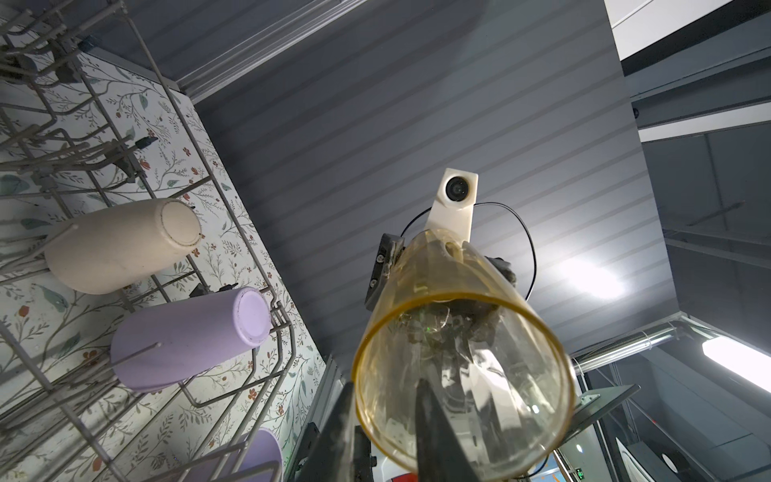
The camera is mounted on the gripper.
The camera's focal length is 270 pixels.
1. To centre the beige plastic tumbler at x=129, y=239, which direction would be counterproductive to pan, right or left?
right
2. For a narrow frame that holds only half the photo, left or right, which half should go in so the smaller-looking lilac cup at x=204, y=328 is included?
left
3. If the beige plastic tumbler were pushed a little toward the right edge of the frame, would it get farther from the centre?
no
